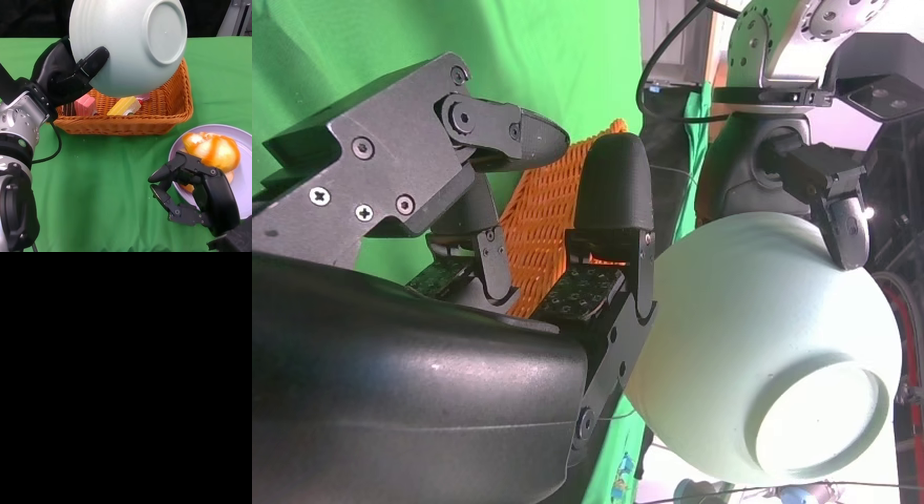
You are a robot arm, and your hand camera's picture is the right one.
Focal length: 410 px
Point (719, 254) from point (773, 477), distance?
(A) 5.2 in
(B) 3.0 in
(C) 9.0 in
A
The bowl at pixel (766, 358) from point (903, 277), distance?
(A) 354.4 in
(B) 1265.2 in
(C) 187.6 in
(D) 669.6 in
C
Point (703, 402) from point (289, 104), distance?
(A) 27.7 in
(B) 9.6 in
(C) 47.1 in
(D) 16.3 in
B
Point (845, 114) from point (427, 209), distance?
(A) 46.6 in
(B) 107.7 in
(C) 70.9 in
B
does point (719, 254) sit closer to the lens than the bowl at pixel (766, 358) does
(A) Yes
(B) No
B
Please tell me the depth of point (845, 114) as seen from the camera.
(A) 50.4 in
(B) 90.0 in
B
